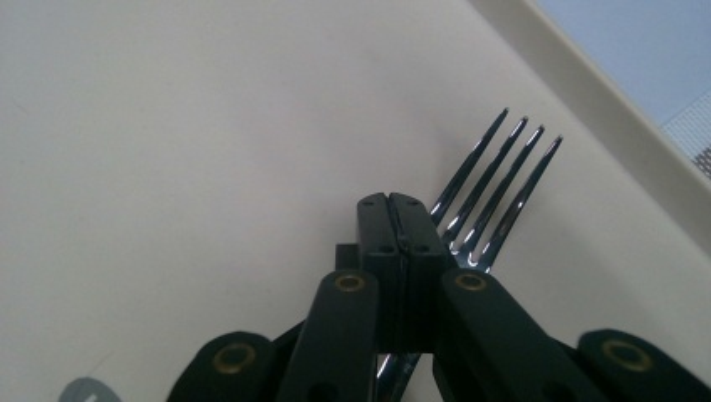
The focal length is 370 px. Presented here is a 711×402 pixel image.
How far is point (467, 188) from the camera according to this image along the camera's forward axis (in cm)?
11.9

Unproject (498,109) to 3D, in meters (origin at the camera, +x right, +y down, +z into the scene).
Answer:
(0.050, -0.032, 0.124)

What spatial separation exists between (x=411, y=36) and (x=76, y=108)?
11.9 centimetres

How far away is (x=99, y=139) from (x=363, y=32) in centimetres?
9.7

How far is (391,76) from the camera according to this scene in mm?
127

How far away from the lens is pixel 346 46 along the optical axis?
12.9 cm

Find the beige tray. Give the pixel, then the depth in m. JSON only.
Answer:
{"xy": [168, 126], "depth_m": 0.122}

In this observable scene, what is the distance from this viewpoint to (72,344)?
107 mm

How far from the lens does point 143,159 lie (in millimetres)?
119

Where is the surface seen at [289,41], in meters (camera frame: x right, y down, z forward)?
(-0.023, -0.058, 0.129)

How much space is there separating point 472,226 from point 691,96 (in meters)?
0.096

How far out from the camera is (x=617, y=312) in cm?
11.0

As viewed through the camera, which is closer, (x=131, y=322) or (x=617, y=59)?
(x=131, y=322)

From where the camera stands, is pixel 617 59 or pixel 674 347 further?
pixel 617 59

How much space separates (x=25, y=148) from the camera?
120mm

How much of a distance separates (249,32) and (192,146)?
46 millimetres

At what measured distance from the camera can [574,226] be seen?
11.6cm

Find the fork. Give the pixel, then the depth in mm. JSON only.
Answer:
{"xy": [498, 191], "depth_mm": 117}
